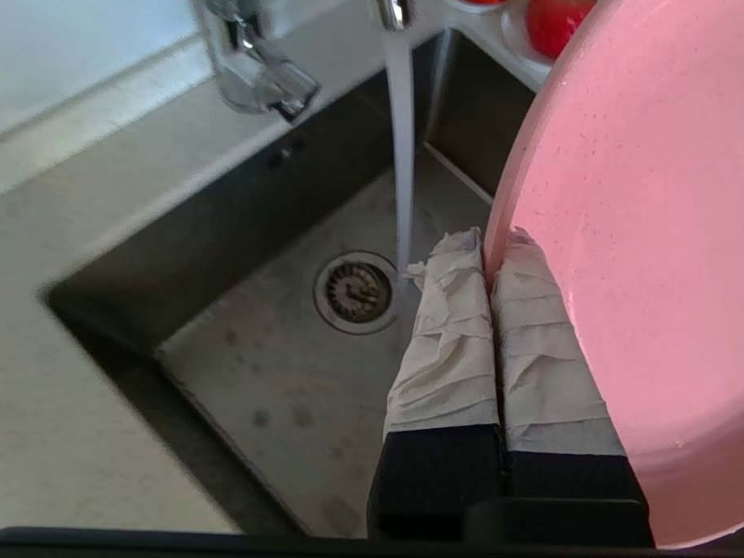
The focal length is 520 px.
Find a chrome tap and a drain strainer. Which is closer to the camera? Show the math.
Chrome tap: at (265, 85), depth ≈ 42.3 cm
Drain strainer: at (355, 276), depth ≈ 64.7 cm
Comparison: 42.3 < 64.7
Closer: chrome tap
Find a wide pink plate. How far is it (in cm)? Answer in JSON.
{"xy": [724, 180], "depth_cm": 17.6}
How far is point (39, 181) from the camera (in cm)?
41.9
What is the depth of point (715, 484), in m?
0.189
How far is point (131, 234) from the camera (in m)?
0.425
